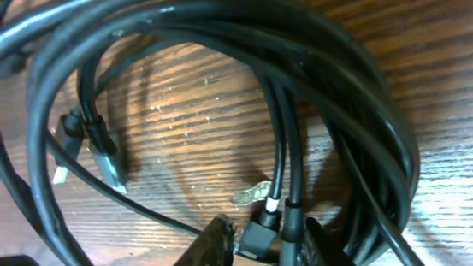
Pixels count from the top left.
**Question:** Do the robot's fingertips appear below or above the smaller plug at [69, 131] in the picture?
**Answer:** Below

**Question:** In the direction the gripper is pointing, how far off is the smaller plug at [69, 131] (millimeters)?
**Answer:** Roughly 35 mm

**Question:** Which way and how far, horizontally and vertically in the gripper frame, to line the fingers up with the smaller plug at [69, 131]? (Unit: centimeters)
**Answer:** Left: 8.7 cm, up: 2.1 cm

